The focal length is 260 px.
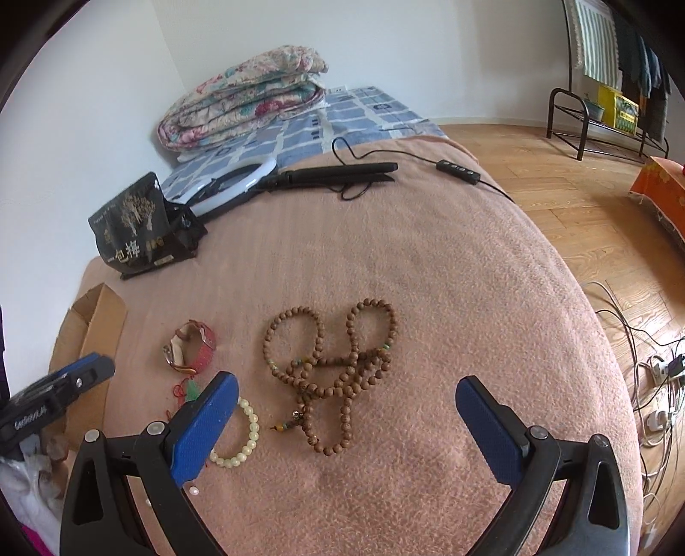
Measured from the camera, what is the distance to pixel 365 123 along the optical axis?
60.3 cm

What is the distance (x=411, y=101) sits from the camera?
1.178 meters

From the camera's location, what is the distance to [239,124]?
840 millimetres

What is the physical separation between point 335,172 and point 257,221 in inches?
5.35

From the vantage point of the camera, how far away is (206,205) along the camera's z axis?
1.265ft

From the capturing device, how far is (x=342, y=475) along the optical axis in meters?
0.151

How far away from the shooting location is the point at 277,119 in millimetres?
853

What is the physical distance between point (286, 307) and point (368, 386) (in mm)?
117

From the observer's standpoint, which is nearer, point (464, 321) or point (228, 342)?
point (464, 321)

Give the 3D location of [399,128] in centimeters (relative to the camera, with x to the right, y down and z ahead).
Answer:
(13.2, -39.9, 52.1)

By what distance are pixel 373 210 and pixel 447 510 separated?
1.041 feet

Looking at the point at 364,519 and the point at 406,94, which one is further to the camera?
the point at 406,94

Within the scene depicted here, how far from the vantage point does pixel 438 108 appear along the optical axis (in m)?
1.210

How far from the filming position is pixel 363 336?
21.2 cm

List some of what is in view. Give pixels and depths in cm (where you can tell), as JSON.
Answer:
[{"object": "pale bead bracelet", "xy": [243, 436]}, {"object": "watch", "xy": [190, 347], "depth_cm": 24.7}, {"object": "pendant", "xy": [192, 388], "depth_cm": 21.2}, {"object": "bead necklace", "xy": [334, 367]}]

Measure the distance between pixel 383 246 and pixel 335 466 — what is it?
212mm

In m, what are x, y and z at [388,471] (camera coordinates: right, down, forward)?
(0.030, 0.116, 0.147)

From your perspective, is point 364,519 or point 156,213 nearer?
point 364,519
